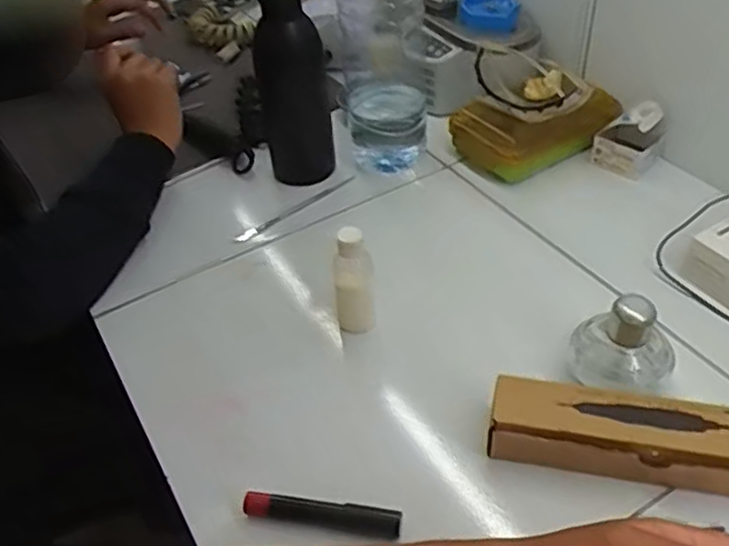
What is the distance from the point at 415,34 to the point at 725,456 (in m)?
0.52

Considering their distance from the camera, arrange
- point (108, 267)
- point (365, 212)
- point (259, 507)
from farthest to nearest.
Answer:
point (365, 212)
point (108, 267)
point (259, 507)

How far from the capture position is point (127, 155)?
2.375 feet

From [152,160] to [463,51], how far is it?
36.6 cm

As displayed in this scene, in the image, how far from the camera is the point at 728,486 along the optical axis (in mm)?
449

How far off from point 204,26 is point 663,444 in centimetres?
87.3

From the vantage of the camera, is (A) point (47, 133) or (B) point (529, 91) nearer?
(B) point (529, 91)

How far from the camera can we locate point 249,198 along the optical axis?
73.7cm

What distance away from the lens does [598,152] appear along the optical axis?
2.353ft

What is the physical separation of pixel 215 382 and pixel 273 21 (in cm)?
35.4

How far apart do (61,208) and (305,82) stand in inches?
11.70

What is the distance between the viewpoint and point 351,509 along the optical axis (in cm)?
46.0

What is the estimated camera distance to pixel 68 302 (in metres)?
0.65

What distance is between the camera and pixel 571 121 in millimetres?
725

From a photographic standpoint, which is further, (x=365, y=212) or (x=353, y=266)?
(x=365, y=212)

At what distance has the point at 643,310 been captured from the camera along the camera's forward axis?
48.6 centimetres

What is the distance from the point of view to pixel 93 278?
2.160 feet

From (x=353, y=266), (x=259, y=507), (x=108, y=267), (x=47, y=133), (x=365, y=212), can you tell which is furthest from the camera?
(x=47, y=133)

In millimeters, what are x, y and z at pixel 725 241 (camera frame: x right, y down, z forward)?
(305, -27, 584)

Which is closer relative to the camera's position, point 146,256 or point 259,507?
point 259,507

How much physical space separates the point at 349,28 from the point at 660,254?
1.366 ft

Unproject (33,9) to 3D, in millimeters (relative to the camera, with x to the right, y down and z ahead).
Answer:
(-441, -352, 922)

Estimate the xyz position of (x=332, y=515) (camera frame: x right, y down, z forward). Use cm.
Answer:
(-2.1, 16.1, 45.9)
